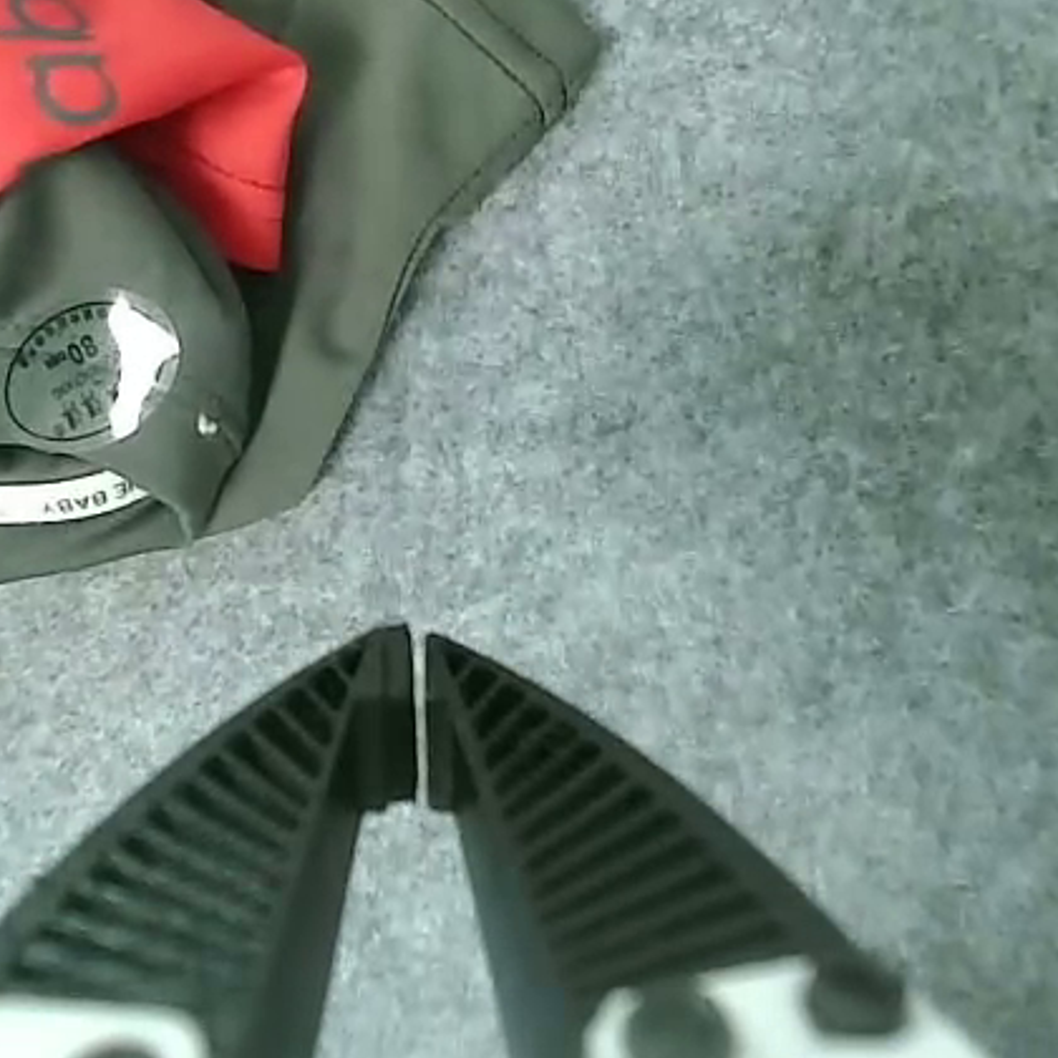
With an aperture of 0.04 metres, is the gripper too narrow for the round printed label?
No
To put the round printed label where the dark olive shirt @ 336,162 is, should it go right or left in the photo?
Right
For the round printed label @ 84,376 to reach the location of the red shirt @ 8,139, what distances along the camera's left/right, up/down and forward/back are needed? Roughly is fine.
0.00 metres left, then 0.03 metres up, then 0.03 metres back
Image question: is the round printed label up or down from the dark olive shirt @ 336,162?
Down
